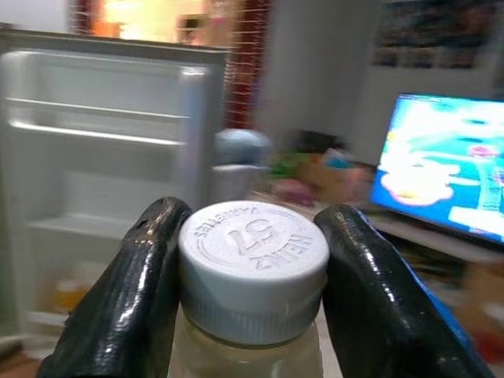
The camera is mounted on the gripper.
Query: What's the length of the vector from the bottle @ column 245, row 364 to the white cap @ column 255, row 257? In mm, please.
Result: Around 26 millimetres.
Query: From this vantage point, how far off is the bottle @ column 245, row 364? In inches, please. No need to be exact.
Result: Around 3 inches.
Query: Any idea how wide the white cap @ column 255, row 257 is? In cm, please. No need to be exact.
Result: Around 3 centimetres.
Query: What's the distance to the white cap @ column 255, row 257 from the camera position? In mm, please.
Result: Around 77 millimetres.
